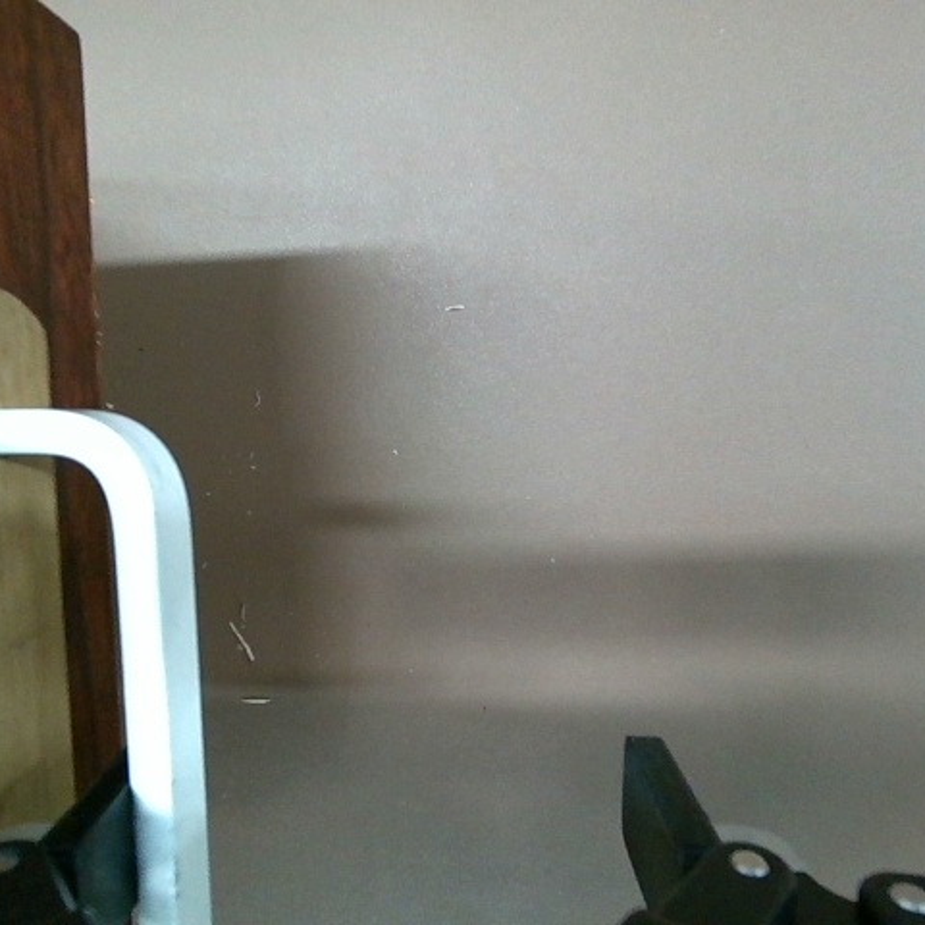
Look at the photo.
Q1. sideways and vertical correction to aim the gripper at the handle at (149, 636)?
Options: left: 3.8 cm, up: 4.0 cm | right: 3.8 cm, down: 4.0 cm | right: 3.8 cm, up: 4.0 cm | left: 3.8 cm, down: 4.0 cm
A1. left: 3.8 cm, up: 4.0 cm

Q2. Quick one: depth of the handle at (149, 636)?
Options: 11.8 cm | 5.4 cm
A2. 11.8 cm

